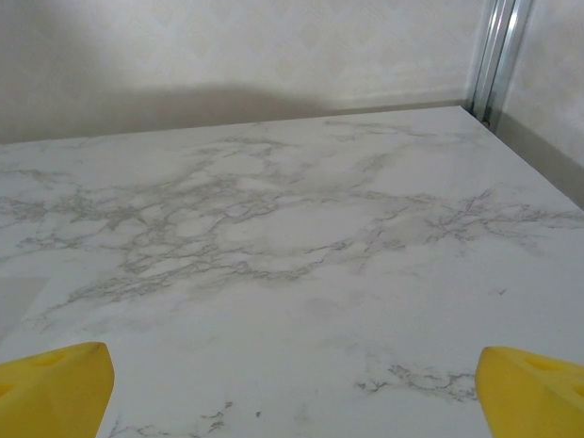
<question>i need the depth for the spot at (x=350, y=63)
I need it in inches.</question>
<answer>Close to 17.4 in.</answer>
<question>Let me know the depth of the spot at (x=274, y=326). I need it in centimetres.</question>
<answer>Roughly 21.5 cm.</answer>
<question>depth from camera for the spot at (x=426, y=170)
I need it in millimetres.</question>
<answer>It's 342 mm away.</answer>
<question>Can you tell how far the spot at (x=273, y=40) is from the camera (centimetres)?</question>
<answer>42.0 cm or so.</answer>
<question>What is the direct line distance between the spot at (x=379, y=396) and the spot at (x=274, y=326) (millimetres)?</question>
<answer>Approximately 68 mm.</answer>
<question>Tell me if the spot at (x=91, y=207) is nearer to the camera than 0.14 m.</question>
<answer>No</answer>
